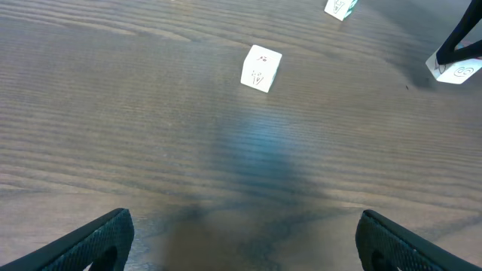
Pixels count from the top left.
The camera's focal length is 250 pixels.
The side-to-side move that centers the gripper on the large pale cube at 454,72 is 20.9 cm to the right.
The camera depth at the large pale cube at 454,72 is 23.8 cm.
In the gripper frame, the vertical correction needed to align with the large pale cube at 454,72 is 2.3 cm up.
